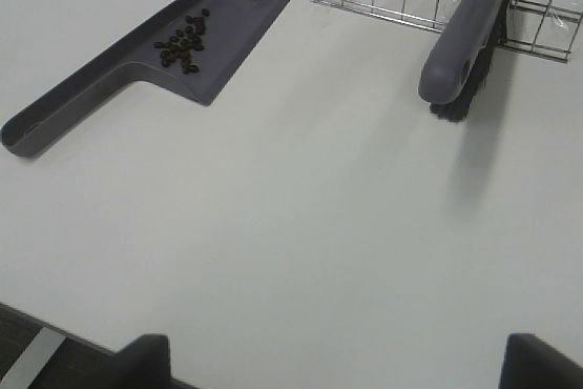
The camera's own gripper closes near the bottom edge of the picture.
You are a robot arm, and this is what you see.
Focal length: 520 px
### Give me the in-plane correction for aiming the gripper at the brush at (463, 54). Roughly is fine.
right by 9 centimeters, up by 6 centimeters

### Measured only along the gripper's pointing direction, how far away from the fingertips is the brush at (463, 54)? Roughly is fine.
27 centimeters

